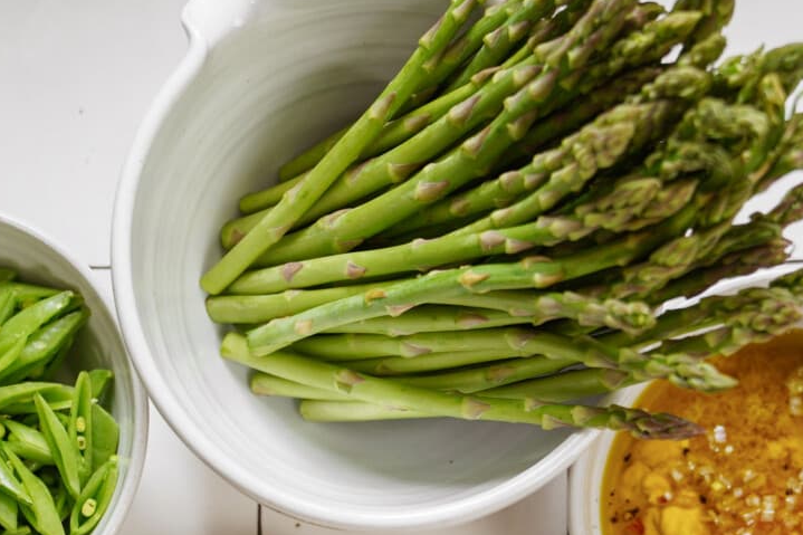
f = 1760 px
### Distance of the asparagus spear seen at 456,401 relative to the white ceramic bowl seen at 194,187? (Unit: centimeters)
10.6 cm

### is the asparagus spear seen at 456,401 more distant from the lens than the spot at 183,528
No

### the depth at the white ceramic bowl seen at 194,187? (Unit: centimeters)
53.9 cm

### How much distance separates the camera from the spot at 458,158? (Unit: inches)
19.5 in

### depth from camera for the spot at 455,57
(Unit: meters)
0.511 m

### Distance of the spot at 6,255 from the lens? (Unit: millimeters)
600 mm

